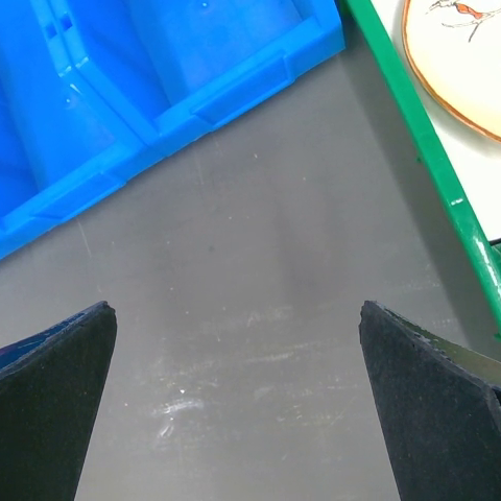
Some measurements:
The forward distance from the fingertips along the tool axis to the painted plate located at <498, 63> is 0.171 m.
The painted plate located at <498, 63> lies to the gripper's right.
